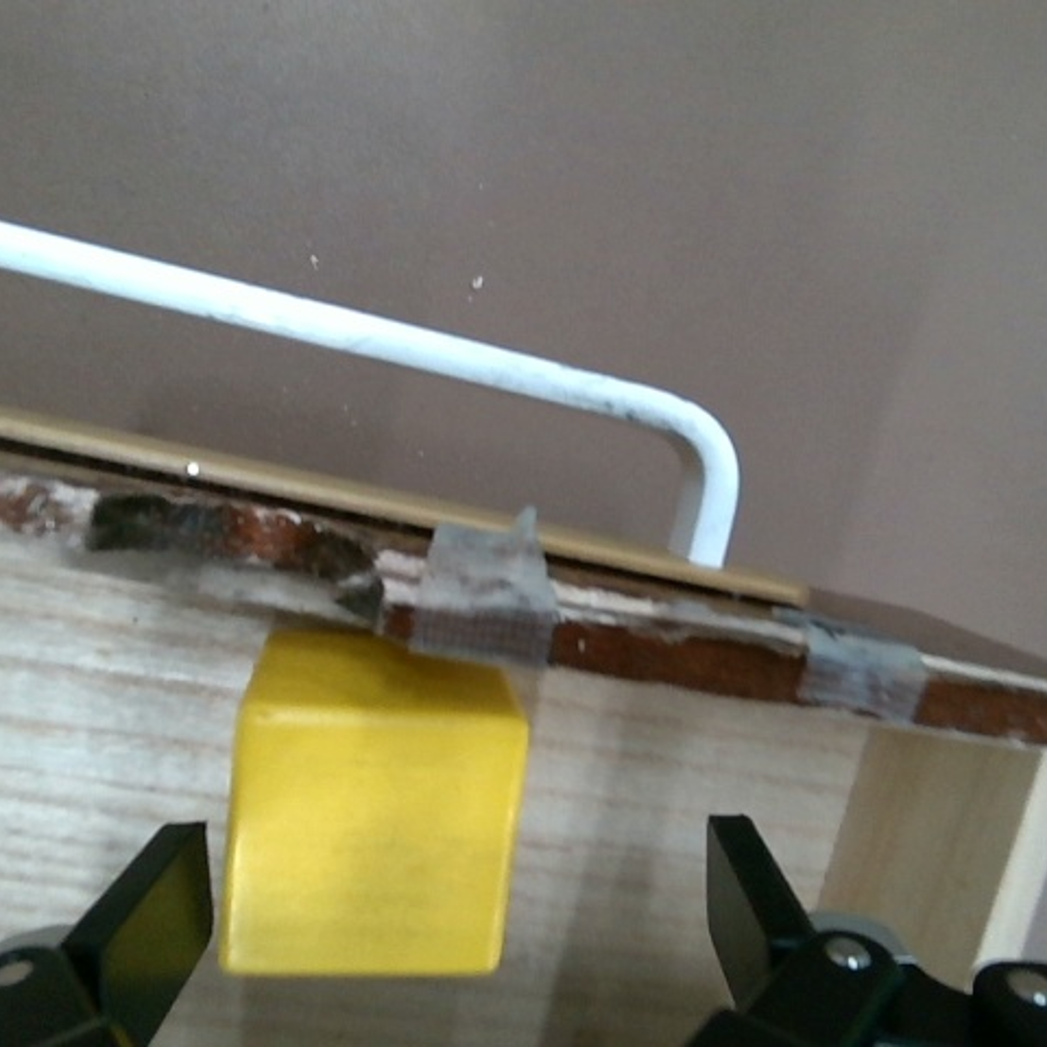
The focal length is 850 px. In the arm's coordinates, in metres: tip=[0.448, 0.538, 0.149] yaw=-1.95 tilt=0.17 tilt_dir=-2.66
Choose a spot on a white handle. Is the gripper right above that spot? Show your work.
White handle: pixel (317, 330)
Where the gripper would land: (460, 834)
Gap right in the picture: about -0.022 m
Gap up in the picture: about 0.096 m
Picture right, in the arm's axes = (cos(yaw), sin(yaw)) = (cos(-1.95), sin(-1.95)) = (-0.370, -0.929)
Picture up, in the arm's axes = (-sin(yaw), cos(yaw)) = (0.929, -0.370)
Move = gap right * picture right + gap up * picture up = -0.022 * (-0.370, -0.929) + 0.096 * (0.929, -0.370) = (0.097, -0.015) m
New position = tip + move = (0.448, 0.538) + (0.097, -0.015) = (0.545, 0.523) m
Length of the move = sqrt(0.097^2 + (-0.015)^2) = 0.098 m
Lined up (within 0.02 m)? 0.098 >= 0.02, so no
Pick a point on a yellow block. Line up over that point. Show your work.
Yellow block: pixel (376, 808)
Where the gripper would land: (460, 834)
Gap right in the picture: about -0.015 m
Gap up in the picture: about 0.018 m
Picture right, in the arm's axes = (cos(yaw), sin(yaw)) = (cos(-1.95), sin(-1.95)) = (-0.370, -0.929)
Picture up, in the arm's axes = (-sin(yaw), cos(yaw)) = (0.929, -0.370)
Move = gap right * picture right + gap up * picture up = -0.015 * (-0.370, -0.929) + 0.018 * (0.929, -0.370) = (0.022, 0.007) m
New position = tip + move = (0.448, 0.538) + (0.022, 0.007) = (0.470, 0.545) m
Length of the move = sqrt(0.022^2 + 0.007^2) = 0.023 m
Lined up already (within 0.02 m)? 0.023 >= 0.02, so no
